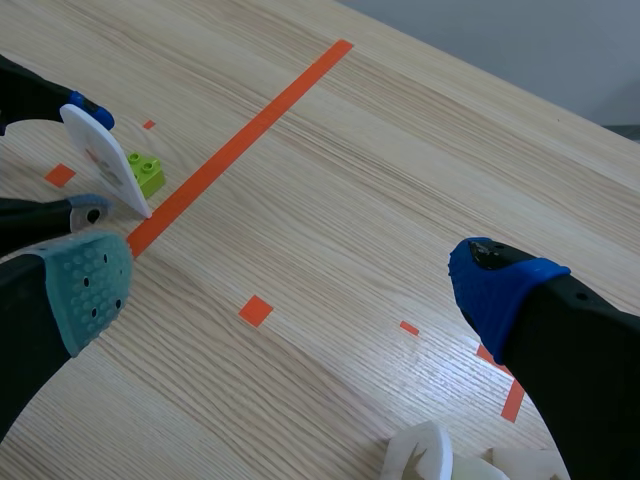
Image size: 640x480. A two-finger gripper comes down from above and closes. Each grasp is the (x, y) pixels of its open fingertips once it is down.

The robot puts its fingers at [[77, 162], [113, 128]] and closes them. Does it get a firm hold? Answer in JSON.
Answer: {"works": true}

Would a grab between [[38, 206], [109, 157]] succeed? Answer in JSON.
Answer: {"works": false, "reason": "finger_hits_object"}

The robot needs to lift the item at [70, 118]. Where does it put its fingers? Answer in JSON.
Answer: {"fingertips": [[83, 161], [117, 134]]}

